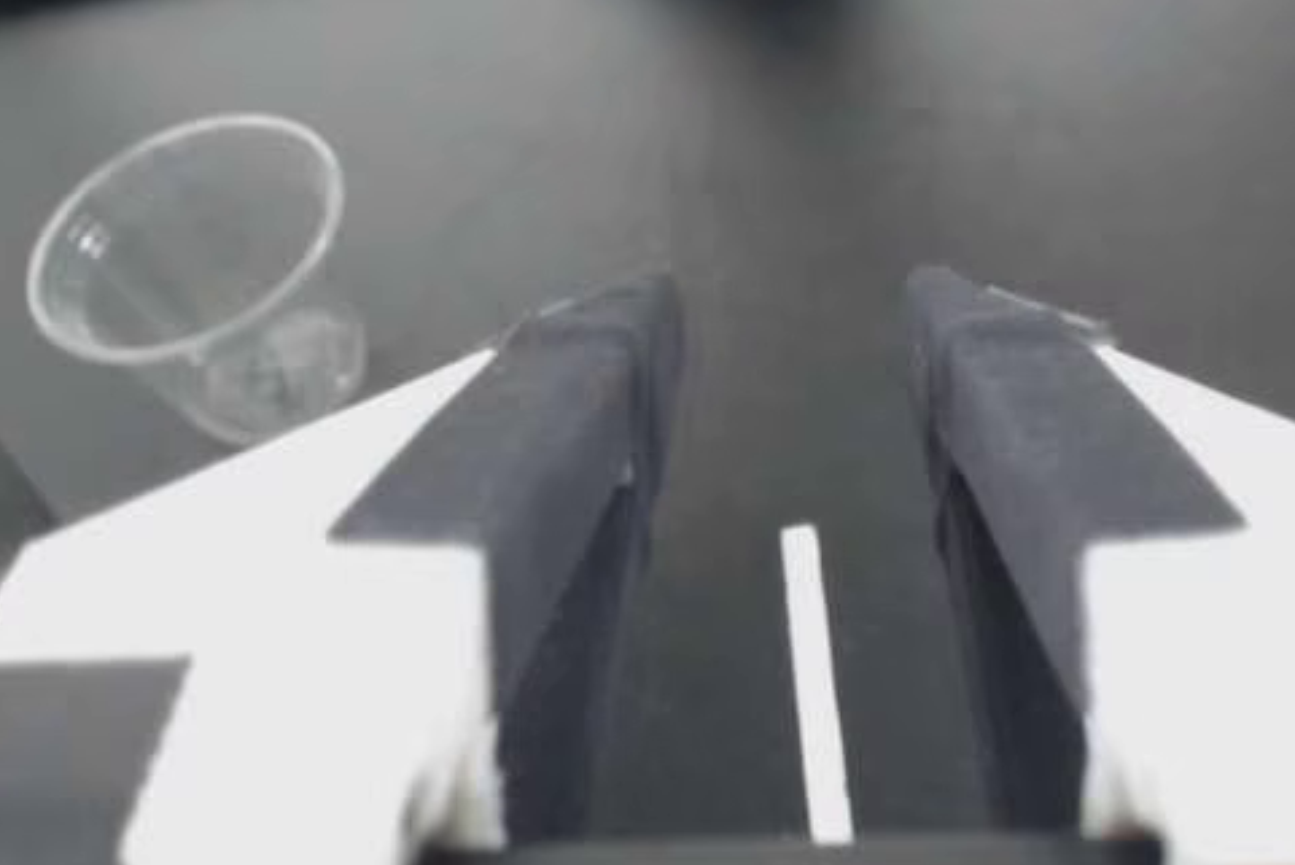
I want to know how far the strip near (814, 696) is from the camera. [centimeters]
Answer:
43.7 cm
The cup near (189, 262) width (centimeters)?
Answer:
8.2 cm
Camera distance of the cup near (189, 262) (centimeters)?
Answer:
54.2 cm
